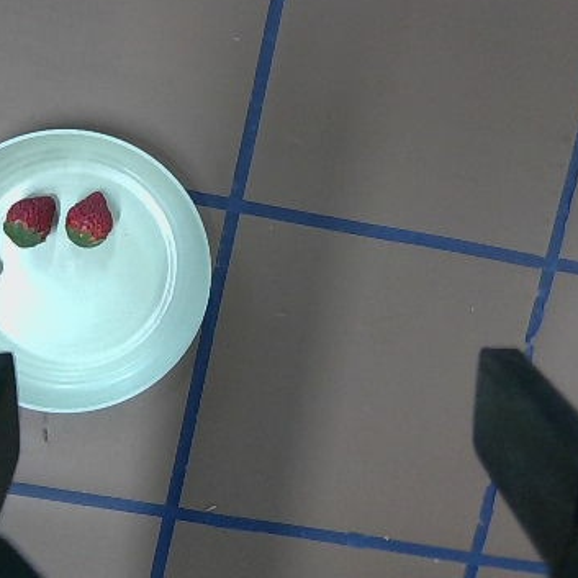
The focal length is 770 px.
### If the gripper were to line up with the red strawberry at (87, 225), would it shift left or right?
The answer is left.

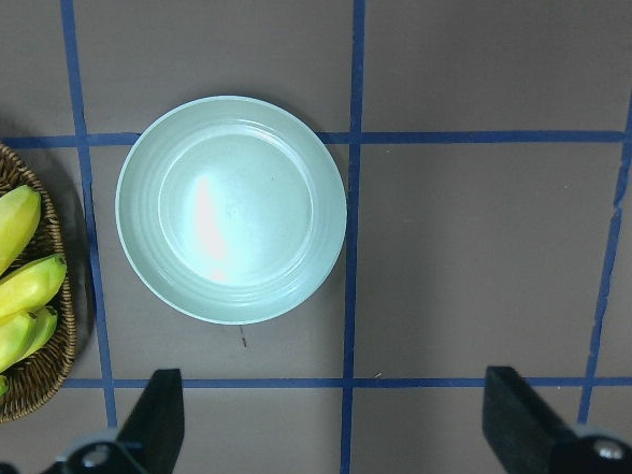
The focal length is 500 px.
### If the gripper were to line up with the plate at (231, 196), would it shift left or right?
The answer is left.

